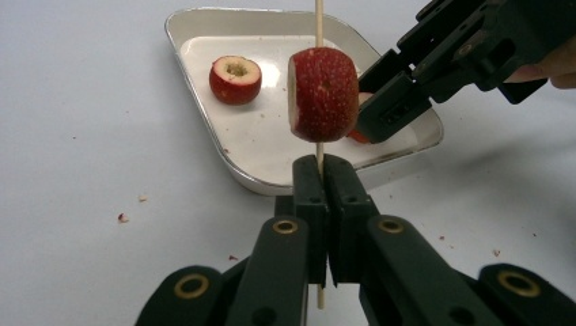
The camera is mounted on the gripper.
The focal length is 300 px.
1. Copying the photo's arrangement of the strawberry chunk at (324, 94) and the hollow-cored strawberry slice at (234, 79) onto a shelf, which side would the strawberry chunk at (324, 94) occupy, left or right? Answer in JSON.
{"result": "right"}
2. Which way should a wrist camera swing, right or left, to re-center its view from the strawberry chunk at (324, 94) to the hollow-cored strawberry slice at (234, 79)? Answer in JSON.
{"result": "left"}
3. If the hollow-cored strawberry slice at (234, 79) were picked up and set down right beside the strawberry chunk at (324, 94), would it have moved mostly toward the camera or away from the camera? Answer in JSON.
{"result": "toward the camera"}
